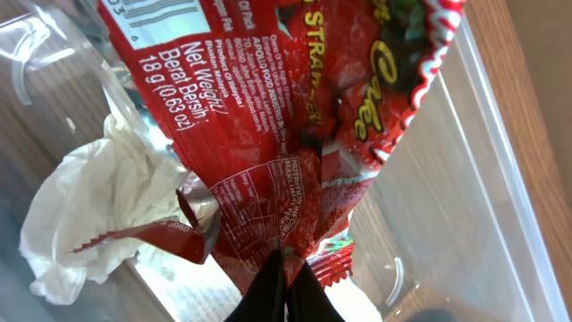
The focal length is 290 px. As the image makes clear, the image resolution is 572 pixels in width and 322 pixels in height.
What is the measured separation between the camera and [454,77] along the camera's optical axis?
250mm

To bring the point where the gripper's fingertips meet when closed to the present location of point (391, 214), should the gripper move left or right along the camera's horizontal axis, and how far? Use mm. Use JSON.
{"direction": "right", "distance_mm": 85}

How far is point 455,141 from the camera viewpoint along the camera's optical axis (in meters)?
0.254

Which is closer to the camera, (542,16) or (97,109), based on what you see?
(97,109)

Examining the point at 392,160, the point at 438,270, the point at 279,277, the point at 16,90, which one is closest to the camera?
the point at 279,277

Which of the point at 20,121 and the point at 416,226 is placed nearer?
the point at 20,121

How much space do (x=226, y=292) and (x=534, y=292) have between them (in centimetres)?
33.0

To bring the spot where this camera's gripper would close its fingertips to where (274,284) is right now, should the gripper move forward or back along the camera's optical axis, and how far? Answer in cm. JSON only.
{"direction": "back", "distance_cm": 2.6}

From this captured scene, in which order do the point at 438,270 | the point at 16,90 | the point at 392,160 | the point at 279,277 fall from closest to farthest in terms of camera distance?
1. the point at 279,277
2. the point at 16,90
3. the point at 392,160
4. the point at 438,270

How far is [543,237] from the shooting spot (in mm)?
308

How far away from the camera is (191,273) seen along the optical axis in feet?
0.583

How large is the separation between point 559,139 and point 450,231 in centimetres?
15.8

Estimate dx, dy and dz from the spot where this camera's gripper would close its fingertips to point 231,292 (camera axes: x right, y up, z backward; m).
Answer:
(-0.035, -0.051, -0.092)

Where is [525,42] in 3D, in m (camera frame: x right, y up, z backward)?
(0.221, 0.111, -0.266)

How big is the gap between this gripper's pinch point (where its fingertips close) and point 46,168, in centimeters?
13.8

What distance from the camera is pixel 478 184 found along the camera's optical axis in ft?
0.877

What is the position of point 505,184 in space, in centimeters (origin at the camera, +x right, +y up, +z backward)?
(21.4, -2.2, -28.1)

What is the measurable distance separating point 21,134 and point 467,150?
319 mm

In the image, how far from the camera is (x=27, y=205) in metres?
0.146

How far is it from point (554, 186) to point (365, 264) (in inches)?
9.75

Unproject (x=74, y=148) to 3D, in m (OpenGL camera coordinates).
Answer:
(-0.113, 0.007, -0.153)

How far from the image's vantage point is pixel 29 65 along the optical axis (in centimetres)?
14.4

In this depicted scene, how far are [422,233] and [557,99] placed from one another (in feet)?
0.609

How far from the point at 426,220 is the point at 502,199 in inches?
3.88

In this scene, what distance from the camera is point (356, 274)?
0.223 meters

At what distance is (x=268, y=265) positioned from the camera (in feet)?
0.262
